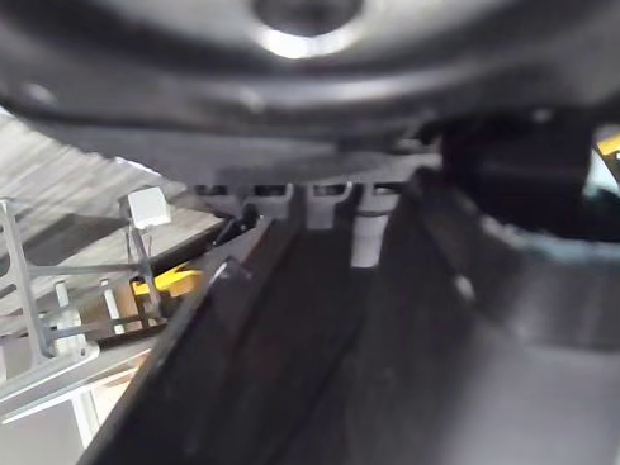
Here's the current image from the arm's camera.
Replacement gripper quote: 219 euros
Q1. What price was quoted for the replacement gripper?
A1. The quoted price was 219 euros.

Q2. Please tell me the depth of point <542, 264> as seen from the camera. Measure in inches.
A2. approx. 1.6 inches

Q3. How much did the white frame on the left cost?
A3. The photo can't tell that.

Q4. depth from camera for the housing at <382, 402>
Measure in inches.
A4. approx. 2.4 inches

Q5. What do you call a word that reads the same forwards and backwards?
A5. A palindrome

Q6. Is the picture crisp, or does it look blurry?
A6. It looks blurry, especially the dark parts close to the camera.

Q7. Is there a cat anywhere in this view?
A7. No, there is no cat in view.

